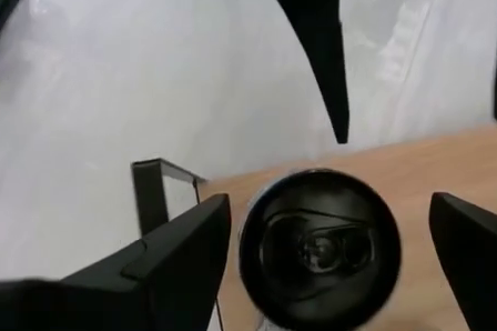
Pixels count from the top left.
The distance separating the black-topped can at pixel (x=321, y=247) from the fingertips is 1.5 cm.
